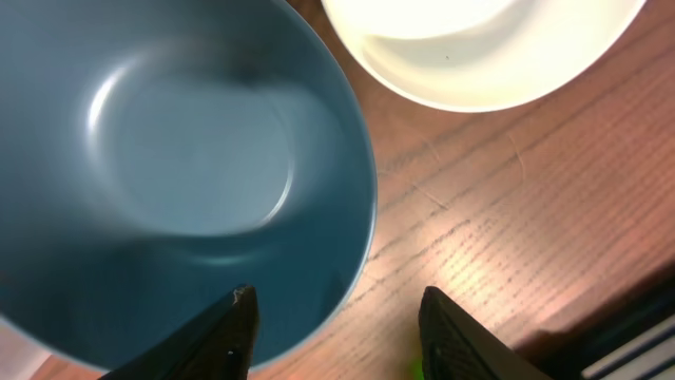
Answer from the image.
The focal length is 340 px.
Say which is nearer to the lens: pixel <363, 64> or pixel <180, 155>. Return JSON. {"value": "pixel <363, 64>"}
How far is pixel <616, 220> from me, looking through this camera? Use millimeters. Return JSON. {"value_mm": 192}
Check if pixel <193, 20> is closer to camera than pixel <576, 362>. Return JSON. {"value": true}
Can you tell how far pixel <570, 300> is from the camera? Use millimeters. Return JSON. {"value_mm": 209}
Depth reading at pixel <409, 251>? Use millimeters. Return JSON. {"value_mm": 199}
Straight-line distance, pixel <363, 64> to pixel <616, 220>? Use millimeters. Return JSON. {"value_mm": 174}
